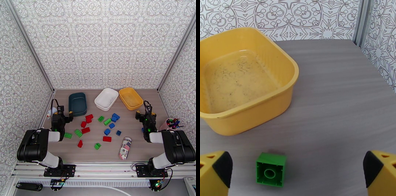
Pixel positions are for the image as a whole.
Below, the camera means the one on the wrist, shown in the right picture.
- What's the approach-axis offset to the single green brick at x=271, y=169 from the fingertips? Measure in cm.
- Estimated 3.1 centimeters.
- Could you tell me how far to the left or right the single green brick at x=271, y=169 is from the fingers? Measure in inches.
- Looks like 1.3 inches left.
